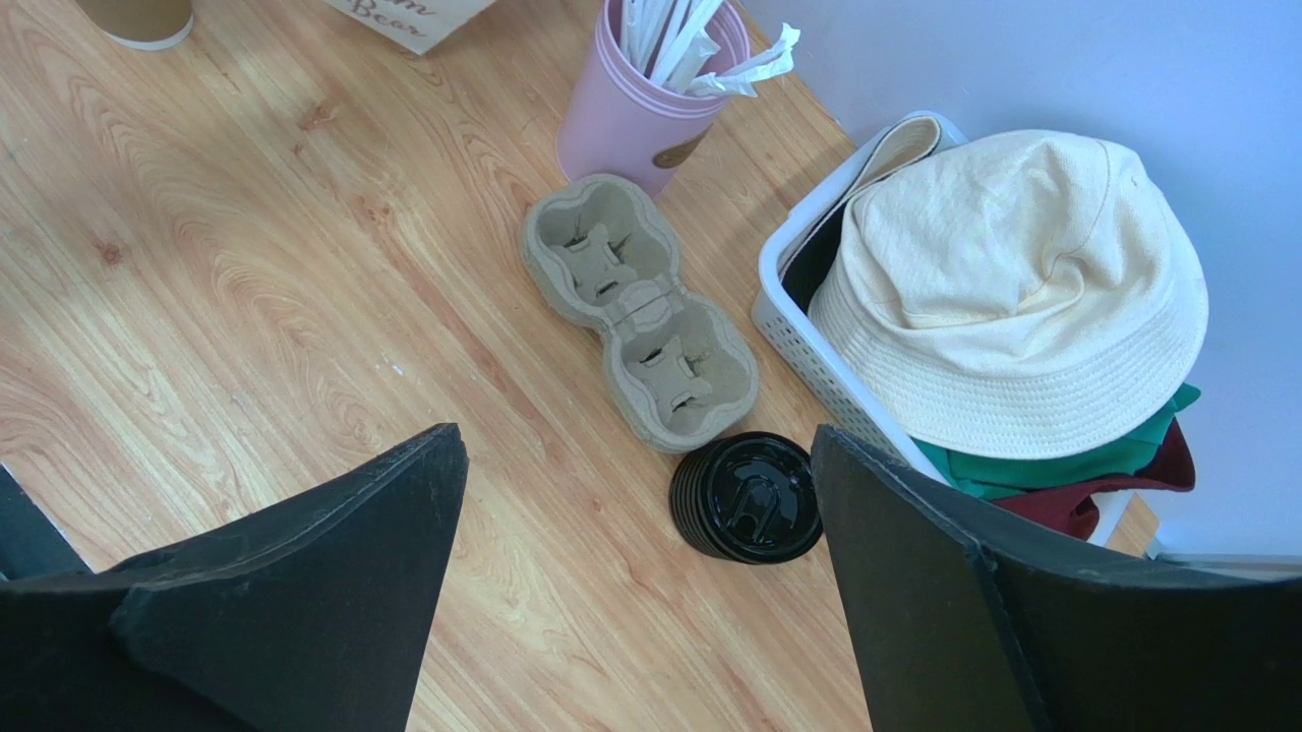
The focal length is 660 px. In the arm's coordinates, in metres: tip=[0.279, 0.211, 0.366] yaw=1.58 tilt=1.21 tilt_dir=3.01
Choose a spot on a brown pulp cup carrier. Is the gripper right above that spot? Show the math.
Brown pulp cup carrier: pixel (598, 242)
Going straight down, the gripper lands at: (478, 528)
Error right in the picture: about 0.074 m
Error up in the picture: about 0.222 m
Picture right, in the arm's axes = (cos(yaw), sin(yaw)) = (cos(1.58), sin(1.58)) = (-0.009, 1.000)
Picture up, in the arm's axes = (-sin(yaw), cos(yaw)) = (-1.000, -0.009)
Move = error right * picture right + error up * picture up = 0.074 * (-0.009, 1.000) + 0.222 * (-1.000, -0.009) = (-0.223, 0.072) m
New position = tip + move = (0.279, 0.211) + (-0.223, 0.072) = (0.056, 0.283) m
Length of the move = sqrt((-0.223)^2 + 0.072^2) = 0.234 m
Lined up (within 0.02 m)? 0.234 >= 0.02, so no
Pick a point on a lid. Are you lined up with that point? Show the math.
Lid: pixel (757, 481)
Going straight down, the gripper lands at: (478, 528)
Error right in the picture: about 0.178 m
Error up in the picture: about 0.030 m
Picture right, in the arm's axes = (cos(yaw), sin(yaw)) = (cos(1.58), sin(1.58)) = (-0.009, 1.000)
Picture up, in the arm's axes = (-sin(yaw), cos(yaw)) = (-1.000, -0.009)
Move = error right * picture right + error up * picture up = 0.178 * (-0.009, 1.000) + 0.030 * (-1.000, -0.009) = (-0.032, 0.178) m
New position = tip + move = (0.279, 0.211) + (-0.032, 0.178) = (0.247, 0.389) m
Length of the move = sqrt((-0.032)^2 + 0.178^2) = 0.181 m
Lined up (within 0.02 m)? 0.181 >= 0.02, so no
